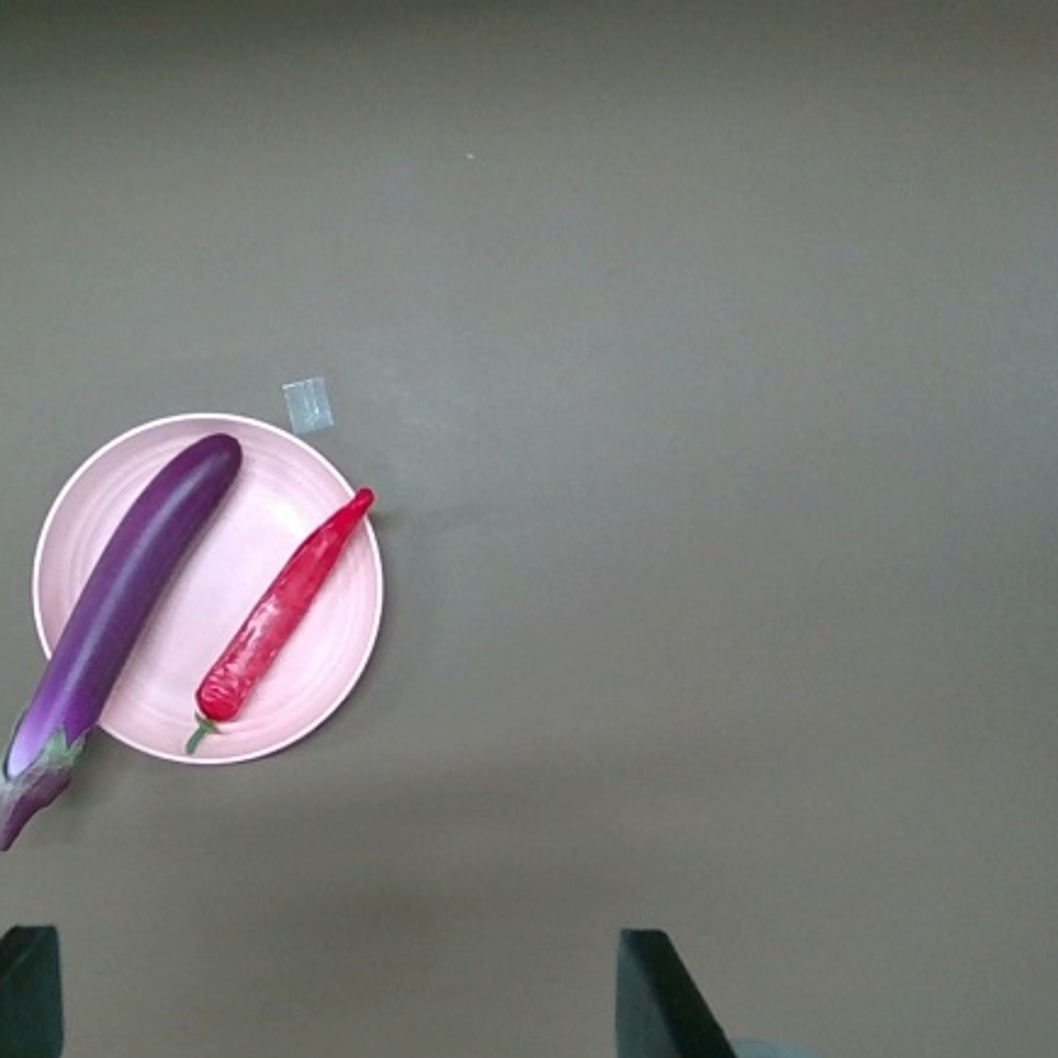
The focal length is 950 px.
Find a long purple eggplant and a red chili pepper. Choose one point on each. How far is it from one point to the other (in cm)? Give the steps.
Long purple eggplant: at (147, 546), depth ~ 50.7 cm
Red chili pepper: at (283, 606), depth ~ 52.7 cm
Gap in the image plane ~ 7.8 cm
Depth gap = 52.7 - 50.7 = 2.0 cm
Total distance = sqrt(gap in the image plane**2 + depth gap**2) = sqrt(7.8**2 + 2.0**2) = 8.1 cm
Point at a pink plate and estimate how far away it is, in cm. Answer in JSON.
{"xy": [288, 487], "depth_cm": 54.3}
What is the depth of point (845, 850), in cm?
55.2
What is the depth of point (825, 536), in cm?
54.9
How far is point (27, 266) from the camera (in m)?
0.550
